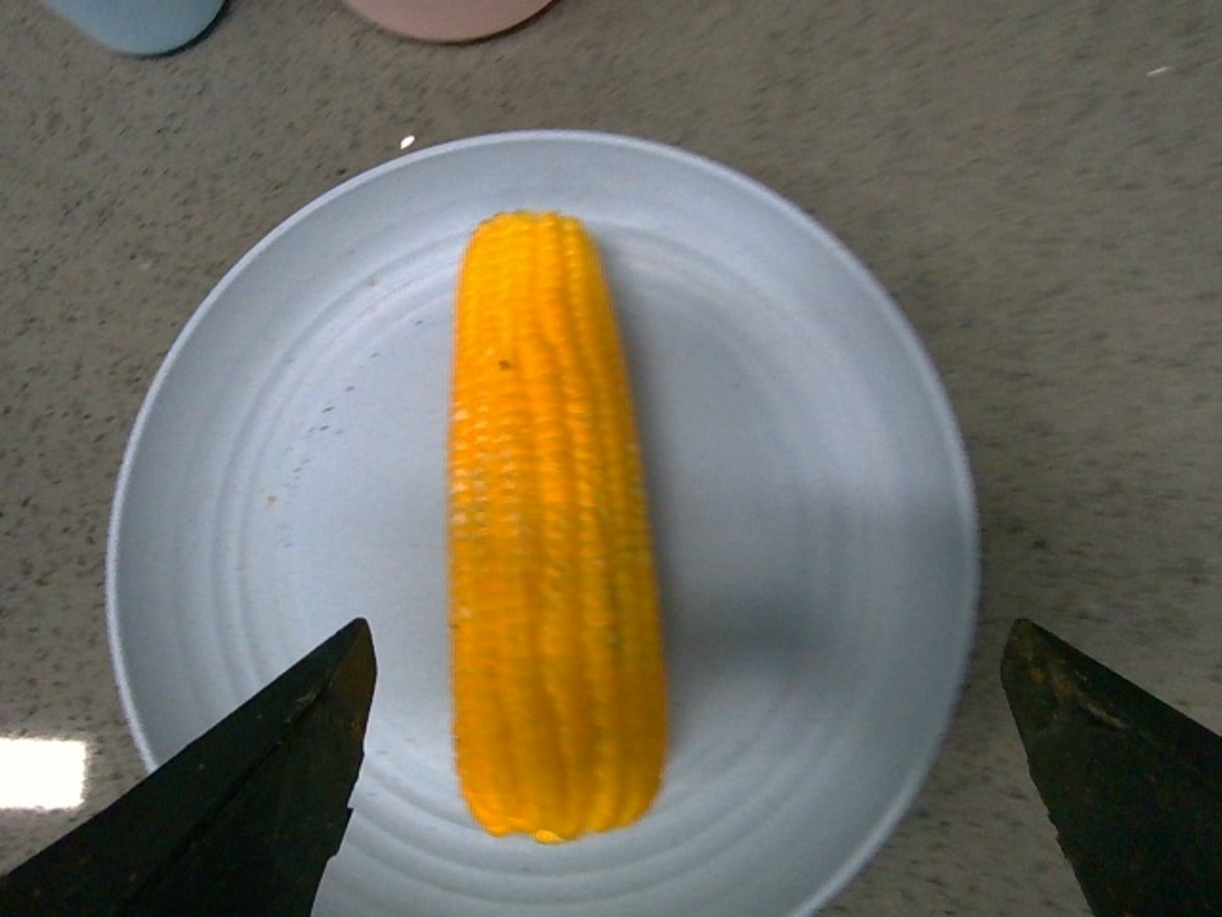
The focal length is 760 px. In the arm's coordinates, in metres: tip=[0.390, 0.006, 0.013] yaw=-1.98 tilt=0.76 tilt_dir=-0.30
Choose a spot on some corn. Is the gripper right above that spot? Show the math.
Corn: at (558, 677)
Where the gripper would land: (679, 643)
Gap right in the picture: about -0.026 m
Gap up in the picture: about -0.008 m
Picture right, in the arm's axes = (cos(yaw), sin(yaw)) = (cos(-1.98), sin(-1.98)) = (-0.398, -0.917)
Picture up, in the arm's axes = (-sin(yaw), cos(yaw)) = (0.917, -0.398)
Move = gap right * picture right + gap up * picture up = -0.026 * (-0.398, -0.917) + (-0.008) * (0.917, -0.398) = (0.003, 0.027) m
Goal = tip + move = (0.390, 0.006) + (0.003, 0.027) = (0.393, 0.033) m
Distance to move = sqrt(0.003^2 + 0.027^2) = 0.027 m
Lined up (within 0.02 m)? 0.027 >= 0.02, so no
